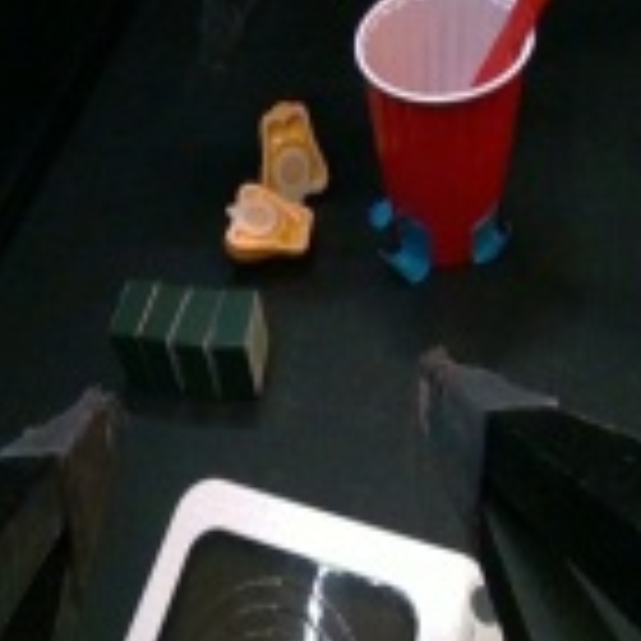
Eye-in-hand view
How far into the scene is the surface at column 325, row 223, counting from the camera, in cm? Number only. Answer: 48.0
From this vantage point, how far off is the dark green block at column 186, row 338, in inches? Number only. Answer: 15.6
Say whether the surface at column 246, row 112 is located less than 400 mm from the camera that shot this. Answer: no
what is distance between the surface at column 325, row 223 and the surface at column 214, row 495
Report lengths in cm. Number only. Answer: 16.9
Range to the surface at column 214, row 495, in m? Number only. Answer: 0.371
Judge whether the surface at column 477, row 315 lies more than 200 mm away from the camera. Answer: yes
